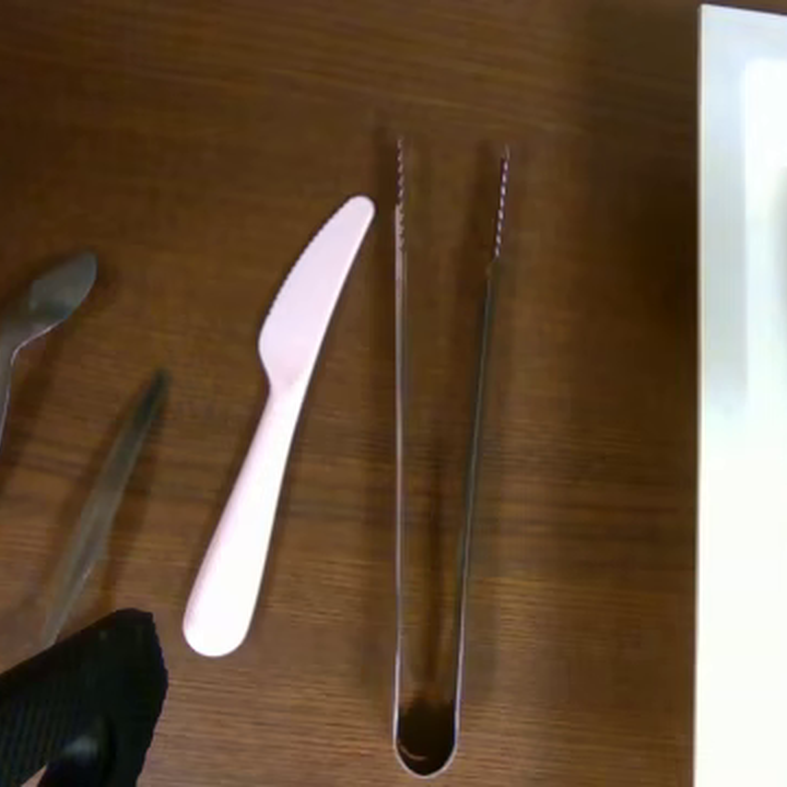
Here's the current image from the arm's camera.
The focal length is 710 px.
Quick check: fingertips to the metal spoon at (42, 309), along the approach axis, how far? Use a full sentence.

Looking down the gripper's axis, the fingertips are behind the metal spoon at (42, 309) by 17.1 centimetres.

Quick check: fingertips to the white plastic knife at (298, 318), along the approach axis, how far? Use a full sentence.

Looking down the gripper's axis, the fingertips are behind the white plastic knife at (298, 318) by 17.7 centimetres.

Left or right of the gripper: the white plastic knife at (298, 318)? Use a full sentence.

Measured against the claw, the white plastic knife at (298, 318) lies left.

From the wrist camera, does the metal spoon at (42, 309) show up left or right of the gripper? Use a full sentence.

Relative to my fingers, the metal spoon at (42, 309) is on my left.

